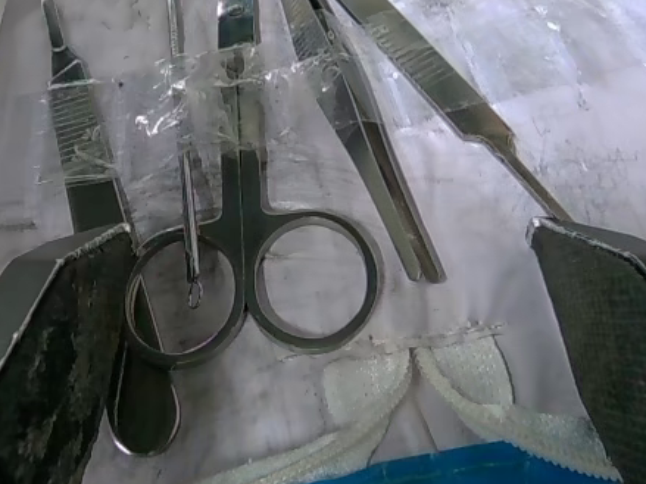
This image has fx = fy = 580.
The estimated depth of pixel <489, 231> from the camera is 10.9cm.
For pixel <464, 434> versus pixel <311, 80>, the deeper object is pixel <311, 80>.
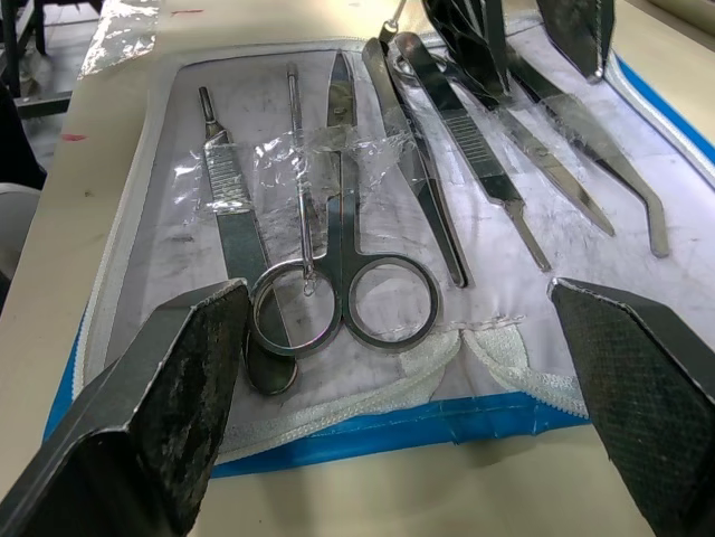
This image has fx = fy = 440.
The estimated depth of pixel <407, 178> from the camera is 13.1cm.
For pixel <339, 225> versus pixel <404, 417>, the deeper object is pixel <339, 225>.
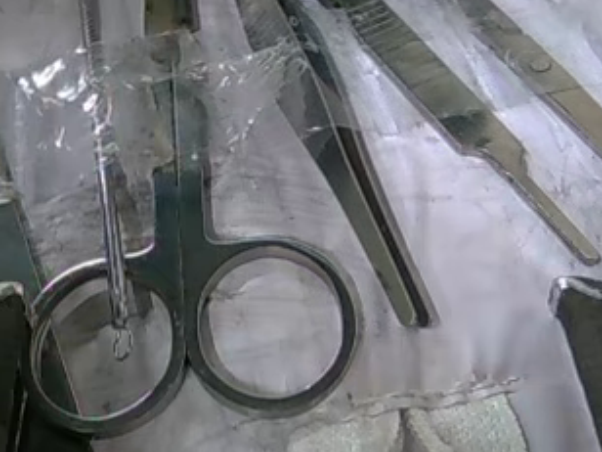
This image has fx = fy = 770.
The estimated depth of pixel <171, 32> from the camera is 14.2cm.
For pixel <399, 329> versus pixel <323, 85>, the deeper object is pixel <323, 85>.
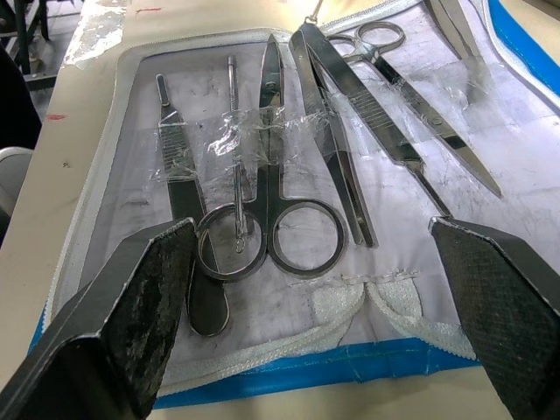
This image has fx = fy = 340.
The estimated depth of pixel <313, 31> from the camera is 16.0cm.
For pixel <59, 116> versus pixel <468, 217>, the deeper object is pixel <59, 116>.
